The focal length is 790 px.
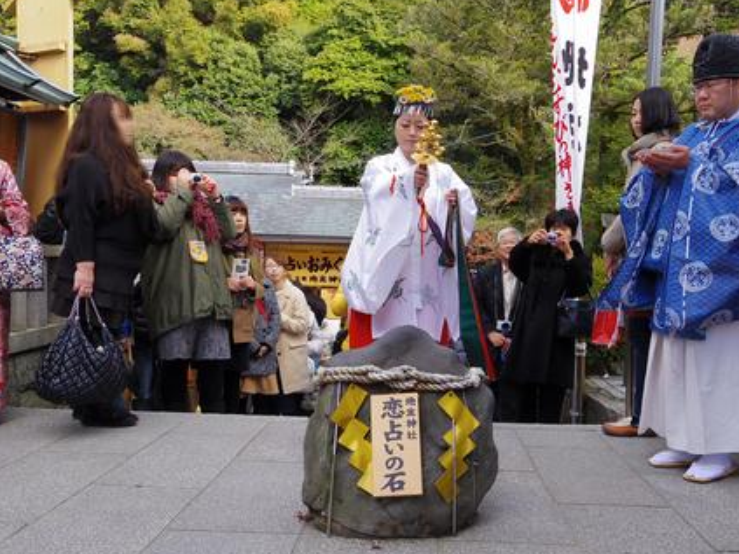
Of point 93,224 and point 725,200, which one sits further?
point 93,224

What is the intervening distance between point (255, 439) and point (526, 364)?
2308 mm

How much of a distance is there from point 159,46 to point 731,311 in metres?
32.9

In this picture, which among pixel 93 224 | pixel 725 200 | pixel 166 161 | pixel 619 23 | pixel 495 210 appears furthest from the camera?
pixel 495 210

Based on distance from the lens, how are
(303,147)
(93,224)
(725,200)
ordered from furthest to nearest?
(303,147) > (93,224) > (725,200)

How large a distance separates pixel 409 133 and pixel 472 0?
13.1 metres

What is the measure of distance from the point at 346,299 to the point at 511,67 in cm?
1226

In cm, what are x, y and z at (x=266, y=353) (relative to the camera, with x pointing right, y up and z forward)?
(-82, -61, 627)

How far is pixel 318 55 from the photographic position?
106 ft

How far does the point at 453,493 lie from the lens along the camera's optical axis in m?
2.82

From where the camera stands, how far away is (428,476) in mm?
2800

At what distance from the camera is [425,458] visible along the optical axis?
2813 mm

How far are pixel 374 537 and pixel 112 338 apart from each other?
7.65ft

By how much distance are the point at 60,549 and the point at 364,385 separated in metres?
1.17

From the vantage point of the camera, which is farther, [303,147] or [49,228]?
[303,147]

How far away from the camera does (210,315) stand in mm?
5153

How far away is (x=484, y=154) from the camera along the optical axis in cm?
2027

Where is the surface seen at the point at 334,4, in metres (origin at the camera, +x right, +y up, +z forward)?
(-1.44, 11.46, 33.84)

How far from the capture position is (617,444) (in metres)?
4.39

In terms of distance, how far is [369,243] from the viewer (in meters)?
4.48

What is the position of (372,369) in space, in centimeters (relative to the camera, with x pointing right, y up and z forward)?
(1, -34, 283)

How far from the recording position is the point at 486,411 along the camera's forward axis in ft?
9.86

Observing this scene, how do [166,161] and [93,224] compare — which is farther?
[166,161]
